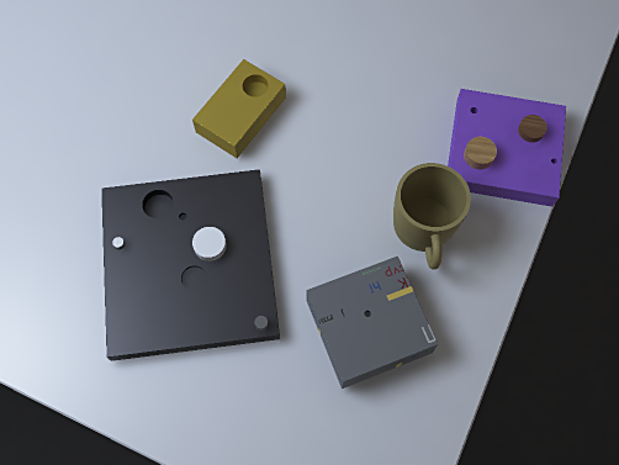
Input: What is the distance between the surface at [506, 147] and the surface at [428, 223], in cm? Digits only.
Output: 12.8
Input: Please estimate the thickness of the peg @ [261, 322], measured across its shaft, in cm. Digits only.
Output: 1.4
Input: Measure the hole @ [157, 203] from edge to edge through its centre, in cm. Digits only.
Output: 3.5
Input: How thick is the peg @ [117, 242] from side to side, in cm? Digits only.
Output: 1.2
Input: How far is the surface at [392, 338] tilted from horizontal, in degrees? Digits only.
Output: 0
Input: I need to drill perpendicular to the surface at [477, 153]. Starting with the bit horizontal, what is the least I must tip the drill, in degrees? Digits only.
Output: 89
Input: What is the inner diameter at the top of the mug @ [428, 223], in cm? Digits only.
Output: 7.0
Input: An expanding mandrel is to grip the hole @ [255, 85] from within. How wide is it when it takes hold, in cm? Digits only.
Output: 3.1
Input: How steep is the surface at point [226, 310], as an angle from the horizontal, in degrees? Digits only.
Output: 0
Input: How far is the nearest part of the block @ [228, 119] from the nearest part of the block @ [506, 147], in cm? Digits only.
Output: 20.7
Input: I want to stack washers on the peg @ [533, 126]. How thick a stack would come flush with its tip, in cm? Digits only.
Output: 1.1
